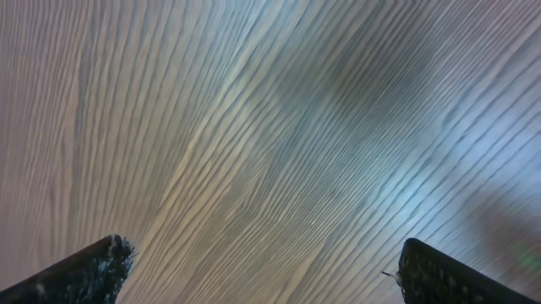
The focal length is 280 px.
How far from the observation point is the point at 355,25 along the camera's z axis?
0.200m

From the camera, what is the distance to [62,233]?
342 millimetres

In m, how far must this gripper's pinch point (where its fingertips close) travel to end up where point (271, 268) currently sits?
0.233

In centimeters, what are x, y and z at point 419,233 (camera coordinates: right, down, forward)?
(14.4, 7.8, 25.8)

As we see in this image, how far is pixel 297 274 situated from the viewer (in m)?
0.303

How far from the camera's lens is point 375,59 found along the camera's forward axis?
0.207 metres

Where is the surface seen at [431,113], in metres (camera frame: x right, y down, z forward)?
(0.129, -0.030, 0.215)

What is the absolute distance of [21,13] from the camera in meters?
0.239

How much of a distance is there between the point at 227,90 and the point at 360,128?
11.7cm

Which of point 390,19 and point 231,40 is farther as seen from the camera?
point 231,40

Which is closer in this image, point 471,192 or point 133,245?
point 471,192

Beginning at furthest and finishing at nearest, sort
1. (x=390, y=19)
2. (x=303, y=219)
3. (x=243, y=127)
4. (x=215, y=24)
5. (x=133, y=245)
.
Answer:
(x=133, y=245), (x=303, y=219), (x=243, y=127), (x=215, y=24), (x=390, y=19)

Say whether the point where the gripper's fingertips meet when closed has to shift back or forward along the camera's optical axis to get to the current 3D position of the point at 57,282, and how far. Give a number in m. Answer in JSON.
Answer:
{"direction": "back", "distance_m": 0.031}

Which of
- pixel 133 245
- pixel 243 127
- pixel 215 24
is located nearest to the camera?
pixel 215 24

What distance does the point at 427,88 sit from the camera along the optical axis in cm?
20.8

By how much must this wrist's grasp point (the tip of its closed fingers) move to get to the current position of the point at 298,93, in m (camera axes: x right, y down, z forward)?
(0.026, -0.083, 0.131)

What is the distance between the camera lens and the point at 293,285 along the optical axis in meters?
0.310

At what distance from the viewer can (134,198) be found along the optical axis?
30.0cm

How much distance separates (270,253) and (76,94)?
252 millimetres

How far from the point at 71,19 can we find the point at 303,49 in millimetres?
200

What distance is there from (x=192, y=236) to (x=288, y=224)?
0.367ft

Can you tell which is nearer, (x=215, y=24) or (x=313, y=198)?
(x=215, y=24)

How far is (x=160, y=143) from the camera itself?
0.267 meters

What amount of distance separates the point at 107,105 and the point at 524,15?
0.336 metres

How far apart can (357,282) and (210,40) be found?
281 millimetres

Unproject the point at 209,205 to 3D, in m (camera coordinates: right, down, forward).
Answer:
(-0.061, 0.057, 0.286)

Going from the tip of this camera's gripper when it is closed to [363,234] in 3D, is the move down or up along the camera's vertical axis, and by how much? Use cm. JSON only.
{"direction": "down", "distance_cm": 4.7}
